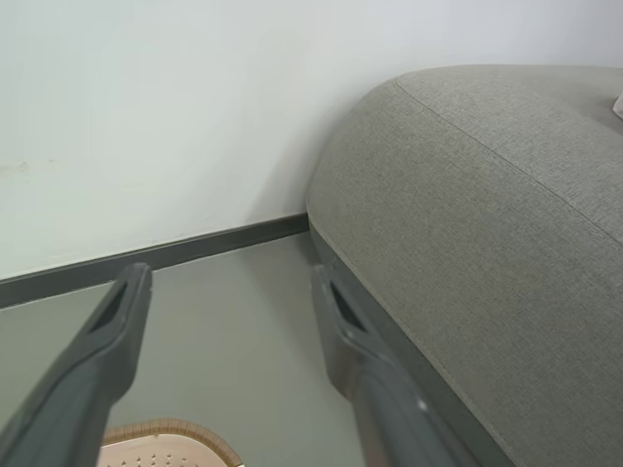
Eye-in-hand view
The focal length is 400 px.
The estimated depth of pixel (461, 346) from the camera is 449 millimetres.
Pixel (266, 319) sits 594 millimetres from the camera.
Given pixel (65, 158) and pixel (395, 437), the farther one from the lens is pixel (65, 158).
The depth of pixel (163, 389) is 459 millimetres.
